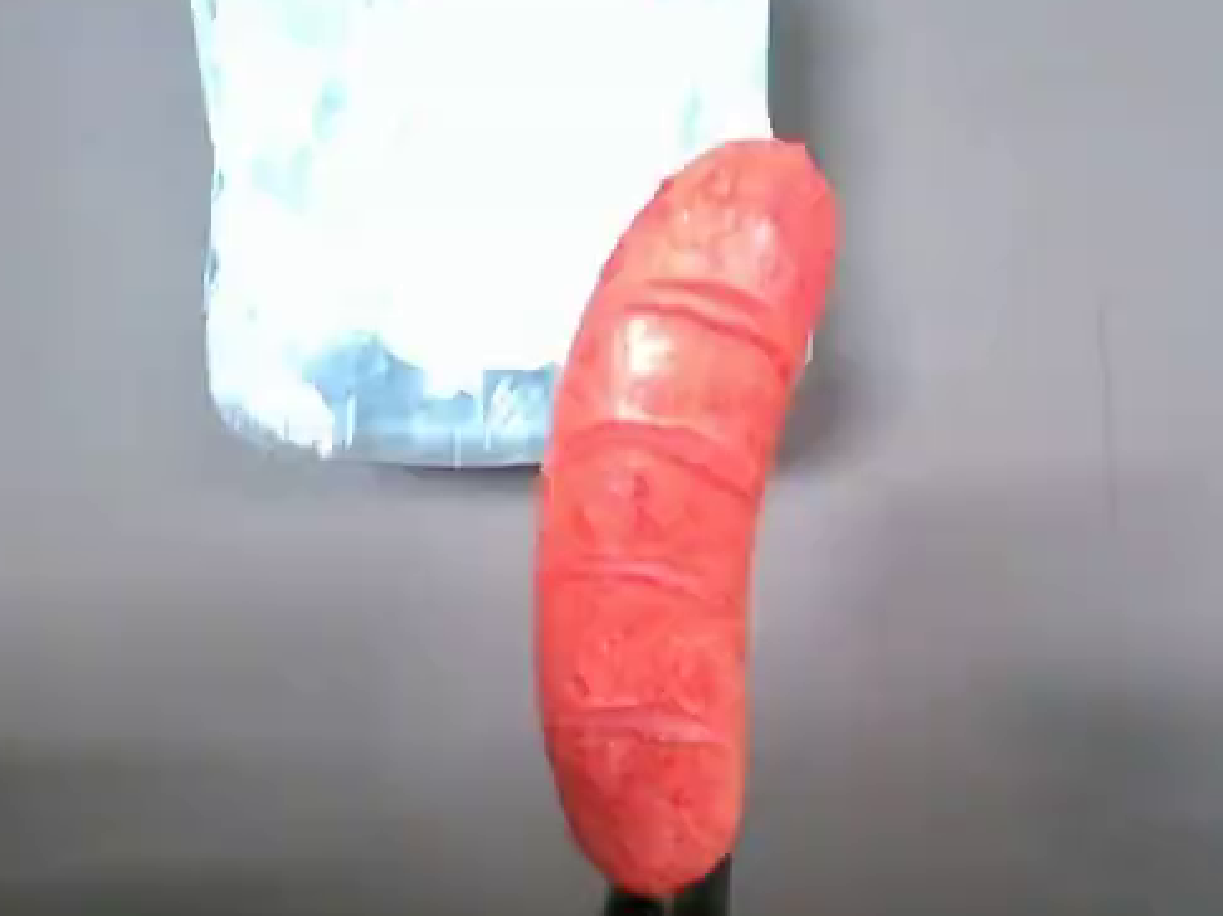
The estimated length of the red-orange sausage is 10 centimetres.
In reality, the red-orange sausage is 3 centimetres wide.
From the viewpoint of this photo, the red-orange sausage is 12 centimetres away.
